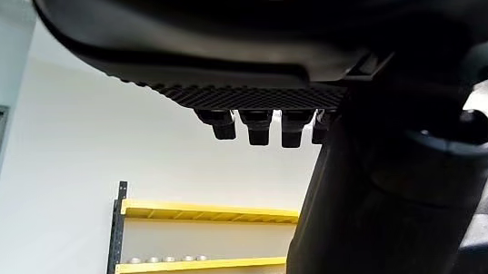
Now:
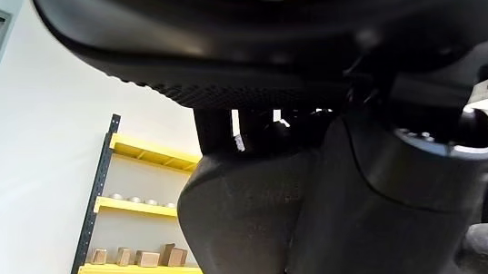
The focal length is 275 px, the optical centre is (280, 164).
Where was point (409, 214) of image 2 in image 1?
on the gripper
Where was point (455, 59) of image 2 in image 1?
on the gripper
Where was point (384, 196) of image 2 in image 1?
on the gripper
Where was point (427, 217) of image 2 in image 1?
on the gripper
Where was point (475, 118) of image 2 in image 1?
on the gripper
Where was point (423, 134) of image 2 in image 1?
on the gripper
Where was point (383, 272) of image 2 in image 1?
on the gripper
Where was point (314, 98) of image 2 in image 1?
on the gripper
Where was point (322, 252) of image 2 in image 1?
on the gripper
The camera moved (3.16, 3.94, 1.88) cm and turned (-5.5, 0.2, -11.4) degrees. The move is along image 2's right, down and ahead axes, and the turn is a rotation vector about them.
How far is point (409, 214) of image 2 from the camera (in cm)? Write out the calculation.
In image 1: it moves with the camera, so can't triangulate
Depth: about 6.3 cm
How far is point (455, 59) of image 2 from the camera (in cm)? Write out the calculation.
In image 1: it moves with the camera, so can't triangulate
Depth: about 5.4 cm
